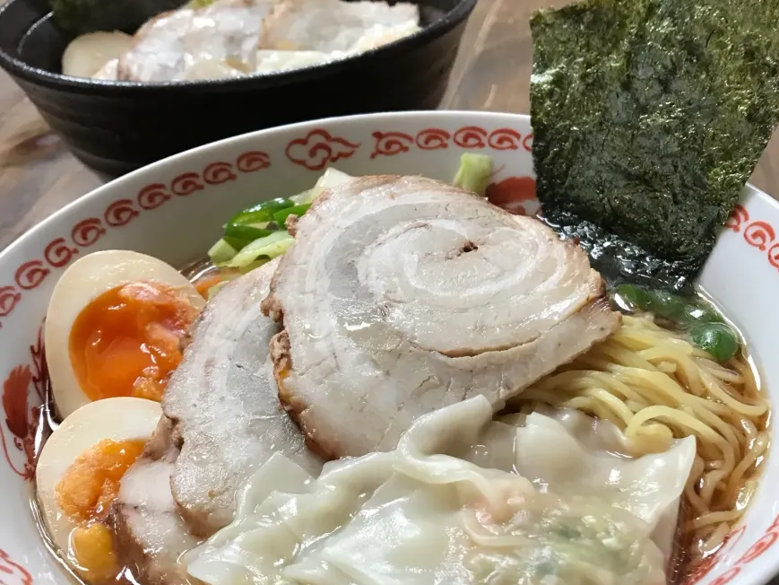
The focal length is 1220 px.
open gripper how much for the chashu pork slice at <419, 308> in millimeters?
~75 millimeters
What's the camera's distance to the soft boiled egg half at <91, 480> in millimeters?
~271 millimeters
